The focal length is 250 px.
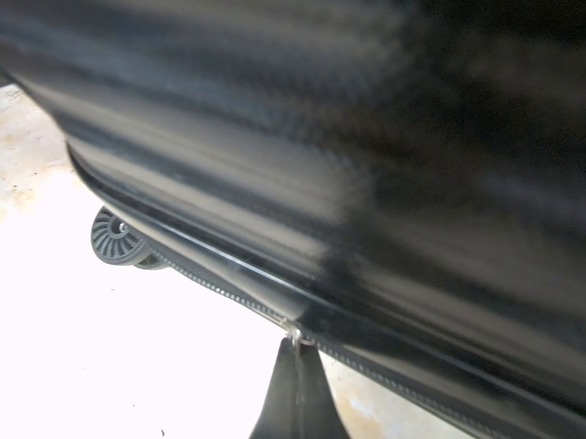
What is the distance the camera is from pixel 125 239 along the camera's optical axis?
0.181 meters

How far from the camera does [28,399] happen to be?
170 millimetres

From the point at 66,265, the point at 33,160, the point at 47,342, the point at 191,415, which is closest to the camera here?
the point at 191,415

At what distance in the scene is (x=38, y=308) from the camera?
19.9cm

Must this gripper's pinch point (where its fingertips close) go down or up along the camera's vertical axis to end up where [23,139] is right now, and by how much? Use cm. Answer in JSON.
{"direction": "up", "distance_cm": 13.9}

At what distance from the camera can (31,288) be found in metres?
0.207

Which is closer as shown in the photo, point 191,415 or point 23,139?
point 191,415

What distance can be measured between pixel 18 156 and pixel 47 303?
0.193 metres

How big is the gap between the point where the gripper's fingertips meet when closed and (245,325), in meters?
0.103

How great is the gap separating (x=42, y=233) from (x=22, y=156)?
0.388 ft

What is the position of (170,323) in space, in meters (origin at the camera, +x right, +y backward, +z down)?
(-0.094, -0.190, 0.075)

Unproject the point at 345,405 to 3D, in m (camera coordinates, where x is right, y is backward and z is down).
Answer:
(0.035, -0.162, 0.113)

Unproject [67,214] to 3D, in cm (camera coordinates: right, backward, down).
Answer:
(-22.2, -24.2, -0.5)

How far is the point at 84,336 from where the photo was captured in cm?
18.8

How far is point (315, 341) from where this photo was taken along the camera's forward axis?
120mm

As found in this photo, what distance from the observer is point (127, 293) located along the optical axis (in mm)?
203

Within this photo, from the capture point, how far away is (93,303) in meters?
0.200

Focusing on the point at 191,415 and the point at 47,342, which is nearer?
the point at 191,415

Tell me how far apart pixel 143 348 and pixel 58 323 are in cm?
7.5

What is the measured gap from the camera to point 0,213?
0.798ft

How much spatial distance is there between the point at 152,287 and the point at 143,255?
3.4 cm

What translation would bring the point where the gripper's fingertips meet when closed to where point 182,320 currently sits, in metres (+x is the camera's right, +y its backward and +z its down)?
(-0.086, -0.095, 0.023)

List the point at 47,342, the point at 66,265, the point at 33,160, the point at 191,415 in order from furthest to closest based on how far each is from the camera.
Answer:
the point at 33,160, the point at 66,265, the point at 47,342, the point at 191,415

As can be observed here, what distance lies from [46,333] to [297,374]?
0.225 metres

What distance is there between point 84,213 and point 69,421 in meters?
0.162
